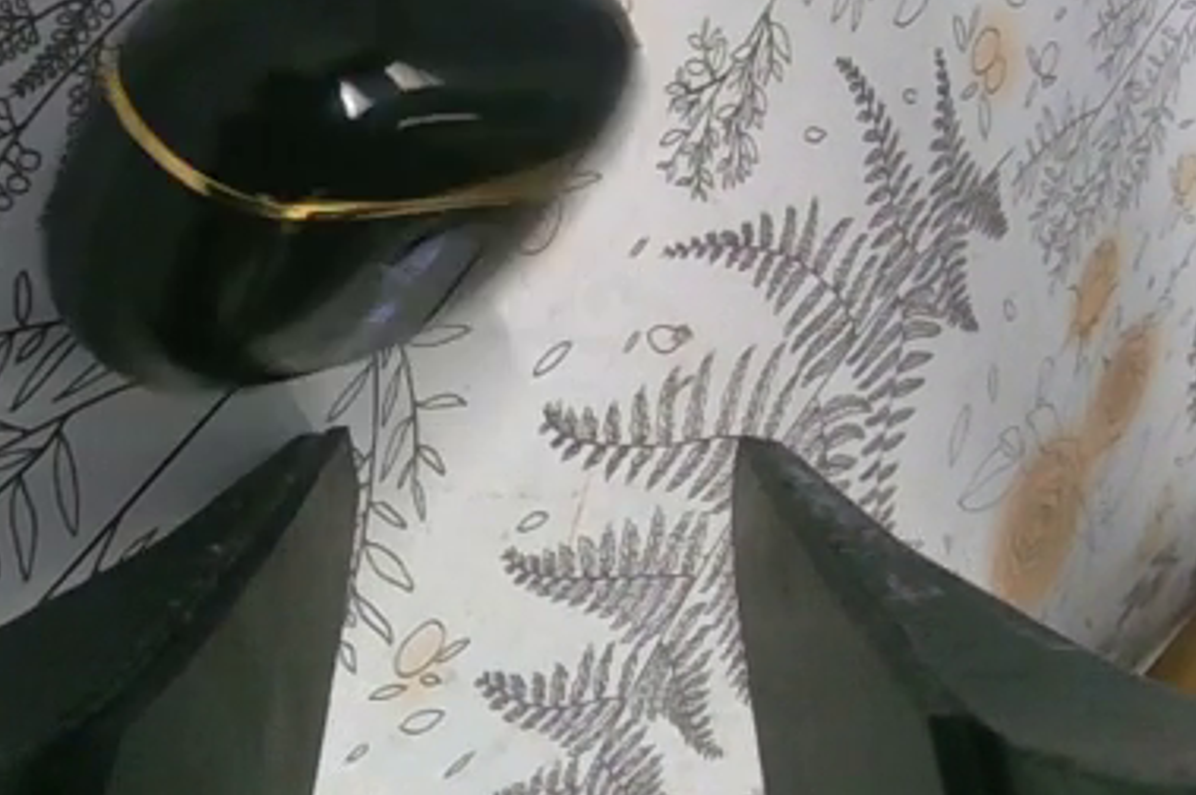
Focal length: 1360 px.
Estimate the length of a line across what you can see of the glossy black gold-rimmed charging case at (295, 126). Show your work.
Actual size ≈ 3.7 cm
Endpoints: (148, 8), (484, 276)
Apparent size = sqrt((484 - 148)^2 + (276 - 8)^2) = 430 px
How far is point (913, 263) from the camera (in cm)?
23.5
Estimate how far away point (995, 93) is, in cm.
24.0
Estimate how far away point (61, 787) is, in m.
0.063
